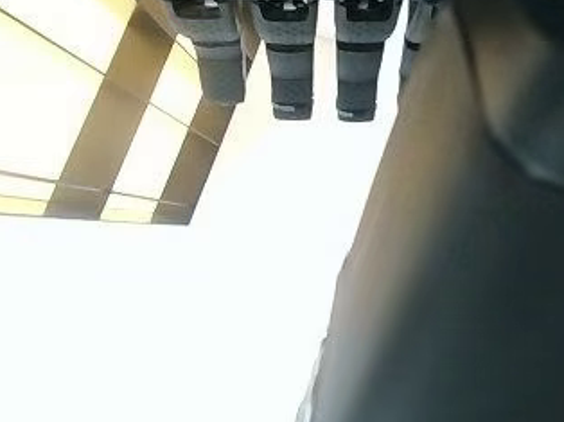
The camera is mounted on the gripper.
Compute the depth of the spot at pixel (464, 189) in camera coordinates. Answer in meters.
0.049 m.
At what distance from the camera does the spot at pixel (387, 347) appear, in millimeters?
61 mm.
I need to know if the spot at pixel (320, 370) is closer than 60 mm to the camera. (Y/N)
N.
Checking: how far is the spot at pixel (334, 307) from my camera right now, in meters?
0.074 m.
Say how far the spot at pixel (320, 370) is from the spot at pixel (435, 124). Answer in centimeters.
4.4 cm.
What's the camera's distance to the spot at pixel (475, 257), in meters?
0.050 m.
